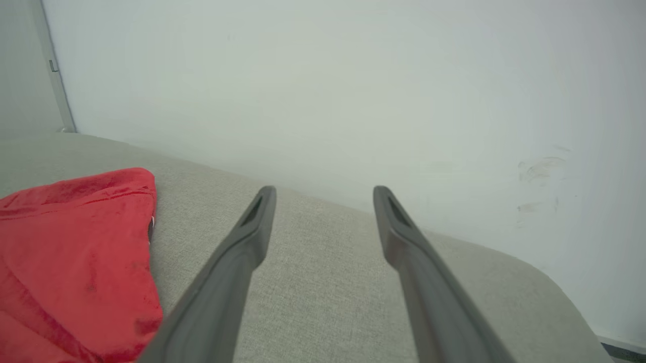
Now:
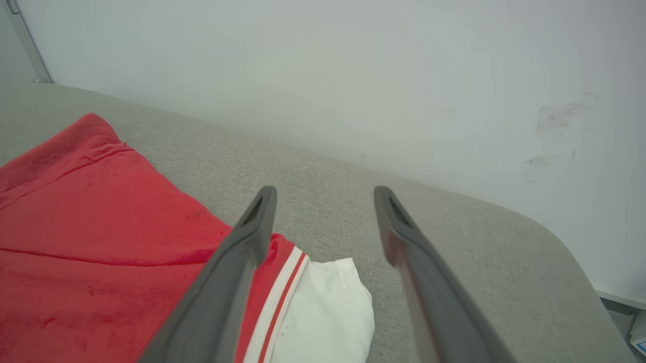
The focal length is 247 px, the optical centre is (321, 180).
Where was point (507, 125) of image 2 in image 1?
[494, 176]
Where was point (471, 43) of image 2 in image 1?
[455, 109]
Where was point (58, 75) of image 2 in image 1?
[84, 125]
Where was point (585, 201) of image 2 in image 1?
[574, 245]
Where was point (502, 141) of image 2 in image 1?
[491, 190]
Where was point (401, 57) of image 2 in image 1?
[397, 119]
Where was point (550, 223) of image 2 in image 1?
[546, 267]
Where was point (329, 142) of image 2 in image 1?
[334, 191]
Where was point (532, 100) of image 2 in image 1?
[512, 155]
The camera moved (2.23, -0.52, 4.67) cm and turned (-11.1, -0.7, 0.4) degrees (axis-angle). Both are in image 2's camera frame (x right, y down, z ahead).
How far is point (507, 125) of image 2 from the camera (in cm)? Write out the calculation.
Match in image 1: (494, 176)
Lens distortion: small
With the camera's turn undone = (494, 176) rotated by (11.1, 0.7, -0.4) degrees = (502, 126)
Disparity in x = 502 - 507 = -5 px, too small to triangulate
Depth ≈ 47.1 cm
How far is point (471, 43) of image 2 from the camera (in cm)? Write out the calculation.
Match in image 1: (455, 109)
Lens distortion: small
With the camera's turn undone = (455, 109) rotated by (11.1, 0.7, -0.4) degrees = (469, 52)
Disparity in y = 52 - 43 = 9 px, too small to triangulate
Depth ≈ 41.5 cm
